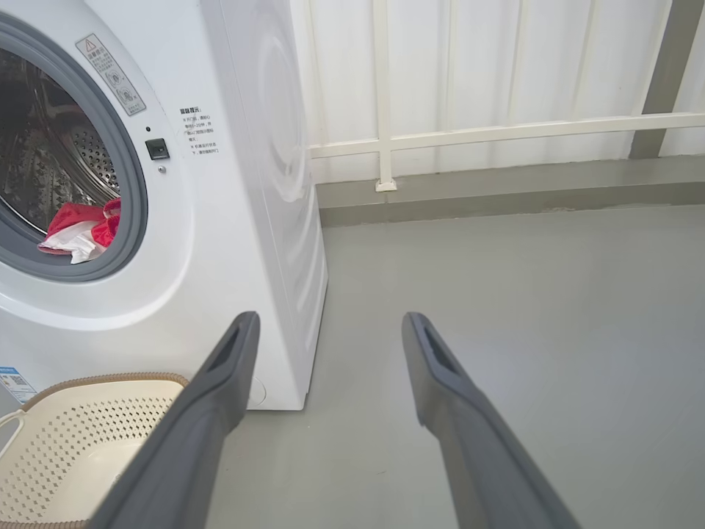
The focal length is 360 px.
the surface at (381, 398) depth estimate (centimeters):
61.0
the surface at (514, 29) depth from viewpoint (centimeters):
100.1
closer: the surface at (604, 245) or the surface at (358, 328):
surface at (358, 328)
the surface at (573, 109) distance from viewpoint (centimeters):
110.6
